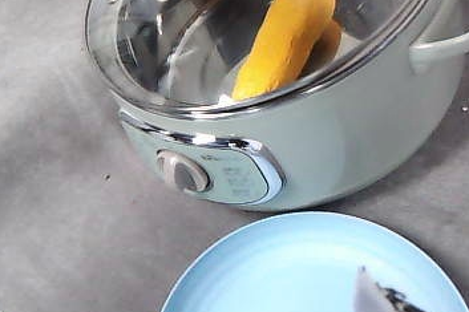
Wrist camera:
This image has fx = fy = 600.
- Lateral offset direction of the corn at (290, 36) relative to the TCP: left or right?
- right
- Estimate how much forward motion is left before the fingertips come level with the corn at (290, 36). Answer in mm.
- 311 mm
